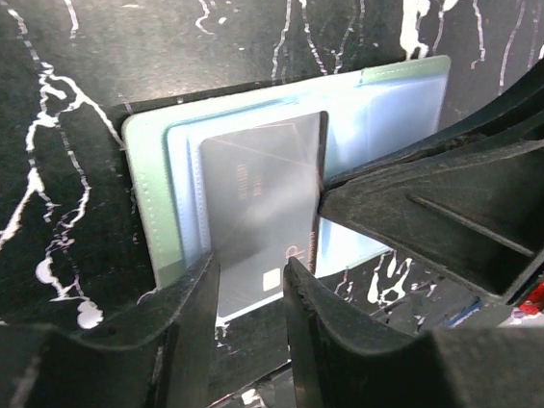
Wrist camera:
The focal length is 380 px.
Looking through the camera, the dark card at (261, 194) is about 14.7 centimeters away.
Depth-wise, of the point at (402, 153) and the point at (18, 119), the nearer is the point at (18, 119).
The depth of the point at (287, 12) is 13.6 centimeters.
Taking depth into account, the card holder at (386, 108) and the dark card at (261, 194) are 7.2 centimeters apart.
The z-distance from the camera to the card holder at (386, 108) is 17.1 centimeters.
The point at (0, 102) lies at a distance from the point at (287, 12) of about 9.6 centimeters.
